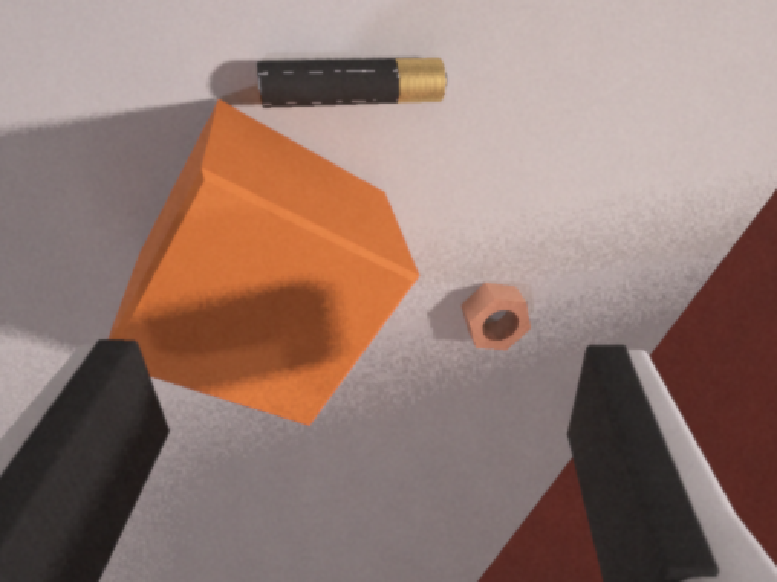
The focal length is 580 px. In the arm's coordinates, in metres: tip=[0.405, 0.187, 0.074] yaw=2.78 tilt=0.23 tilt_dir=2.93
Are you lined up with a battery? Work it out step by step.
Battery: pixel (351, 81)
Where the gripper would land: (347, 296)
Gap right in the image ≈ 0.008 m
Gap up in the image ≈ 0.034 m
Image right, in the arm's axes = (cos(yaw), sin(yaw)) = (cos(2.78), sin(2.78)) = (-0.935, 0.354)
Image up, in the arm's axes = (-sin(yaw), cos(yaw)) = (-0.354, -0.935)
Move = gap right × image right + gap up × image up = 0.008 × (-0.935, 0.354) + 0.034 × (-0.354, -0.935) = (-0.020, -0.029) m
Target = tip + move = (0.405, 0.187) + (-0.020, -0.029) = (0.385, 0.158) m
Length of the move = √((-0.020)² + (-0.029)²) = 0.035 m
Lined up (within 0.02 m)? 0.035 ≥ 0.02, so no
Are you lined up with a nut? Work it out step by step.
Nut: pixel (500, 327)
Where the gripper would land: (347, 296)
Gap right in the image ≈ 0.053 m
Gap up in the image ≈ -0.049 m
Image right, in the arm's axes = (cos(yaw), sin(yaw)) = (cos(2.78), sin(2.78)) = (-0.935, 0.354)
Image up, in the arm's axes = (-sin(yaw), cos(yaw)) = (-0.354, -0.935)
Move = gap right × image right + gap up × image up = 0.053 × (-0.935, 0.354) + (-0.049) × (-0.354, -0.935) = (-0.032, 0.065) m
Target = tip + move = (0.405, 0.187) + (-0.032, 0.065) = (0.373, 0.252) m
Length of the move = √((-0.032)² + 0.065²) = 0.072 m
Lined up (within 0.02 m)? 0.072 ≥ 0.02, so no
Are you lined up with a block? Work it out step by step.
Block: pixel (263, 272)
Where the gripper would land: (347, 296)
Gap right in the image ≈ -0.016 m
Gap up in the image ≈ 0.008 m
Image right, in the arm's axes = (cos(yaw), sin(yaw)) = (cos(2.78), sin(2.78)) = (-0.935, 0.354)
Image up, in the arm's axes = (-sin(yaw), cos(yaw)) = (-0.354, -0.935)
Move = gap right × image right + gap up × image up = -0.016 × (-0.935, 0.354) + 0.008 × (-0.354, -0.935) = (0.012, -0.013) m
Target = tip + move = (0.405, 0.187) + (0.012, -0.013) = (0.417, 0.174) m
Length of the move = √(0.012² + (-0.013)²) = 0.018 m
Lined up (within 0.02 m)? 0.018 < 0.02, so yes
